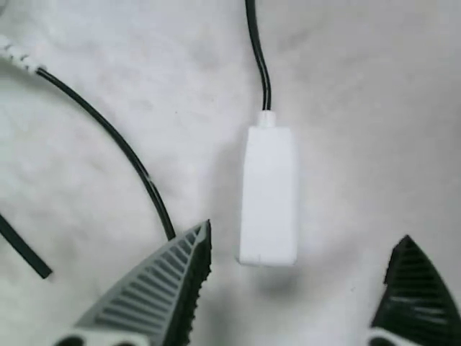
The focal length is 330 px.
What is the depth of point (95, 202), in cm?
15.1
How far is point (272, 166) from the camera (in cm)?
13.2
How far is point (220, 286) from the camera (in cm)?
14.8
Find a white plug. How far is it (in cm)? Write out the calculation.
Pixel: (260, 212)
Opposite edges: (242, 186), (297, 191)
Apparent size = √((297 − 242)² + (191 − 186)²) = 55 px
Physical size ≈ 2.2 cm
Distance from the camera = focal length × physical size ÷ apparent size = 330 × 2.2 ÷ 55 = 13.2 cm
